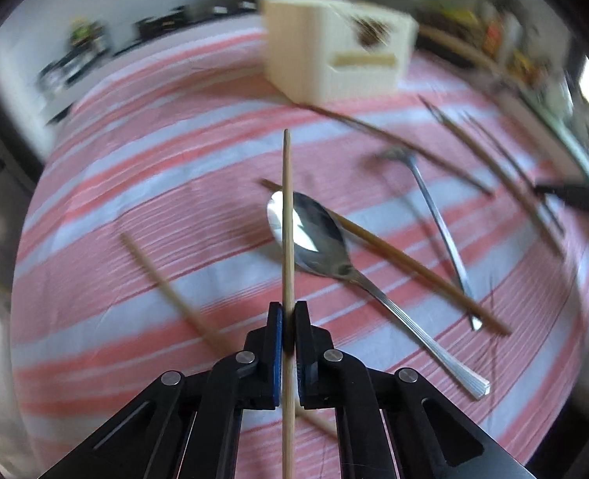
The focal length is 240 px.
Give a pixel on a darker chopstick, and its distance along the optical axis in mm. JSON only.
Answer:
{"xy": [405, 262], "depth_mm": 157}

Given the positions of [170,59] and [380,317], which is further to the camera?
[170,59]

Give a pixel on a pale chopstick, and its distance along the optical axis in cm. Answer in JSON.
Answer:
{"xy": [287, 223], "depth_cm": 13.3}

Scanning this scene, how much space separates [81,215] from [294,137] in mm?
239

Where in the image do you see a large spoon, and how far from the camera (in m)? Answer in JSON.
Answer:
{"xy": [315, 238], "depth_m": 0.155}

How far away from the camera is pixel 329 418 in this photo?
111 mm

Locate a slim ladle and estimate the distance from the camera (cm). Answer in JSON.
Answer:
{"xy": [440, 231], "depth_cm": 17.1}

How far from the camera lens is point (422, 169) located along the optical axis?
0.203m

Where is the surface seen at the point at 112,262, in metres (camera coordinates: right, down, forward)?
(-0.150, 0.018, 0.158)

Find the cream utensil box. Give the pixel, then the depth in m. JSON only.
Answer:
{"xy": [335, 58], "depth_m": 0.197}

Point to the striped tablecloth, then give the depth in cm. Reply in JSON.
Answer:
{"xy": [139, 152], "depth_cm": 21.8}

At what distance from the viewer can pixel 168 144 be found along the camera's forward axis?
0.727 feet

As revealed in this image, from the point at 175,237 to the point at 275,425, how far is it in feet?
0.488

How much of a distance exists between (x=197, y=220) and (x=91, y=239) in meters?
0.117

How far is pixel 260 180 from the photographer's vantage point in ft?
0.633

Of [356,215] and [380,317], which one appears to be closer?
[380,317]

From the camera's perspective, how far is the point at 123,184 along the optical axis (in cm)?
19.7

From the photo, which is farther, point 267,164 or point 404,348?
point 267,164

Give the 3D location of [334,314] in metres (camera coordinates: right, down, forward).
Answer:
(0.025, 0.046, 0.143)

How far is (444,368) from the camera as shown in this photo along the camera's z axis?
4.76 inches

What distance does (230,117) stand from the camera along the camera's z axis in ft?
0.783

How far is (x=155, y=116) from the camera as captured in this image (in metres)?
0.255
